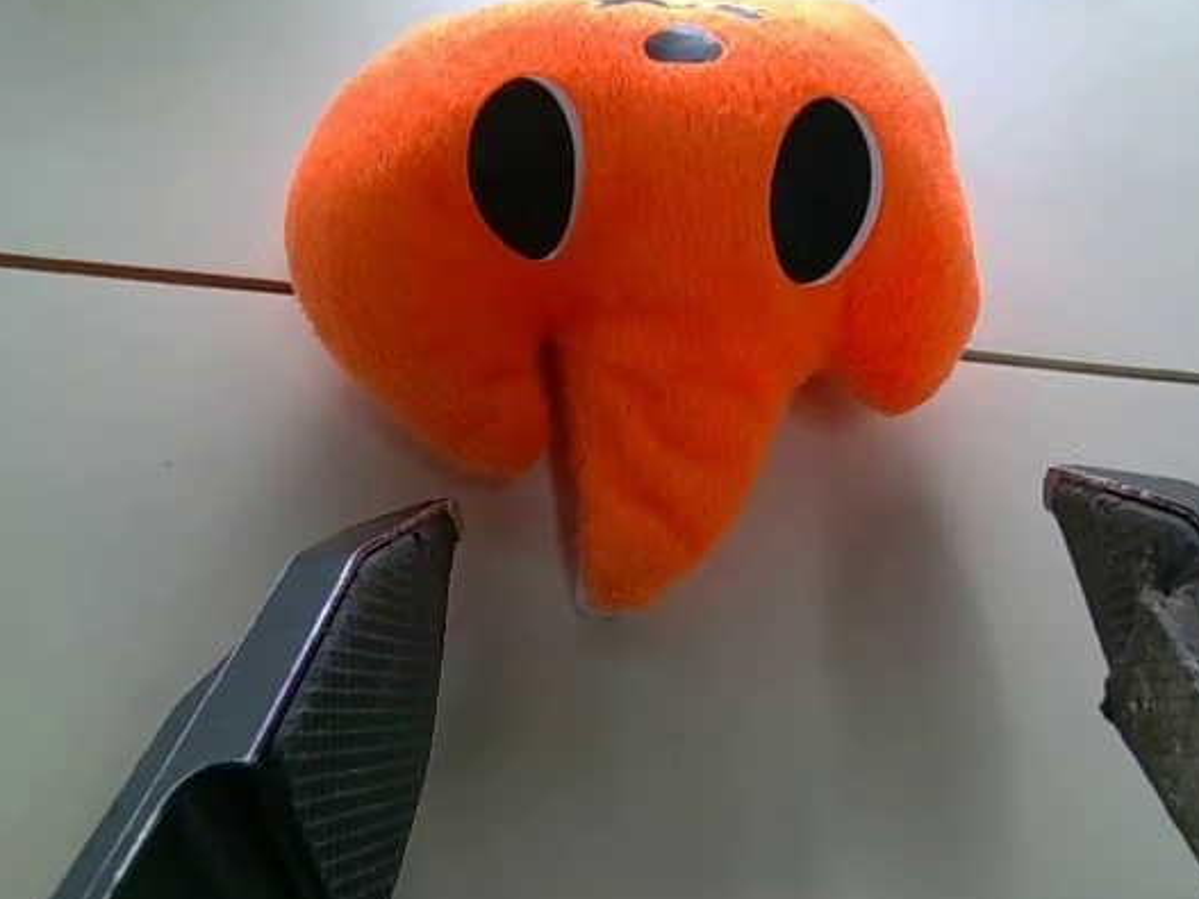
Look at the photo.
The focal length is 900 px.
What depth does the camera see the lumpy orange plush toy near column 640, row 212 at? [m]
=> 0.106 meters
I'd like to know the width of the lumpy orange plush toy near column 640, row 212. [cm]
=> 8.2 centimeters
